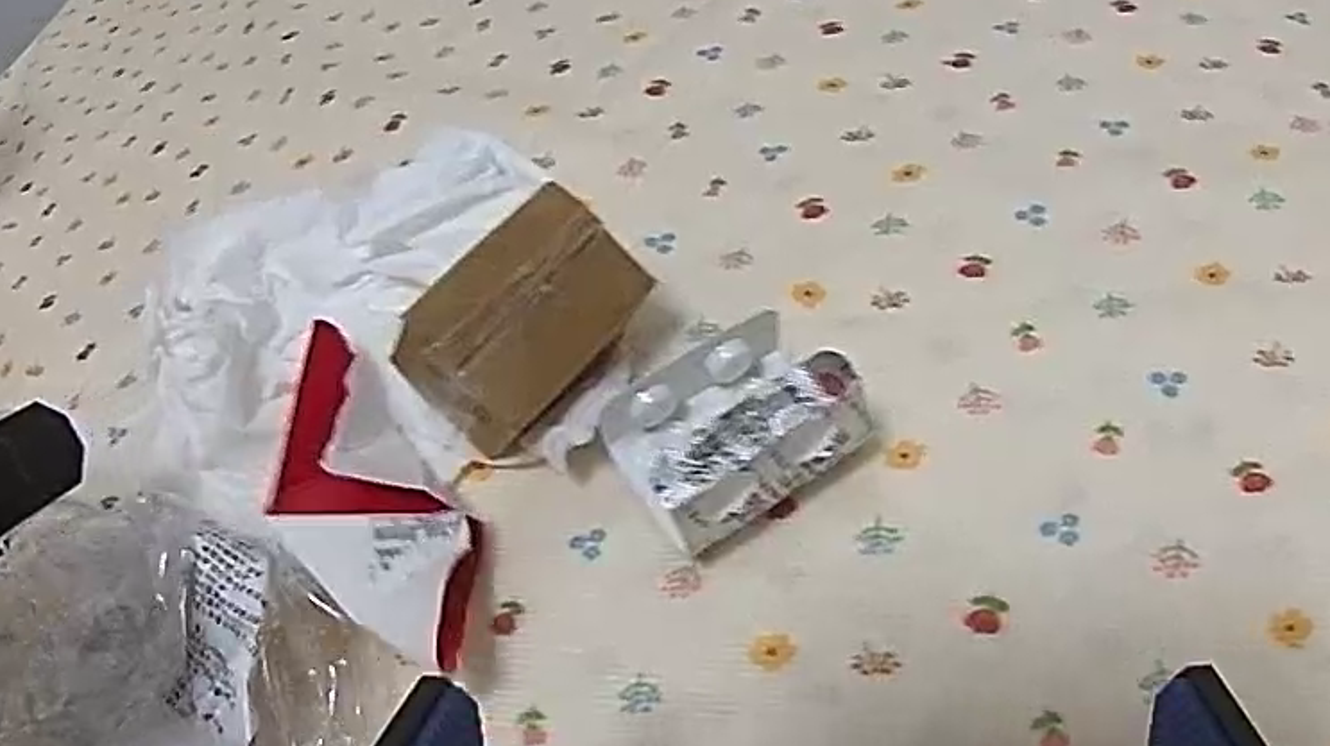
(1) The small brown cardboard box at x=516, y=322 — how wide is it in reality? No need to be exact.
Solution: Best guess: 34 mm.
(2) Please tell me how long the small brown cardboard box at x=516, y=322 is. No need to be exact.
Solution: Around 49 mm, longest side.
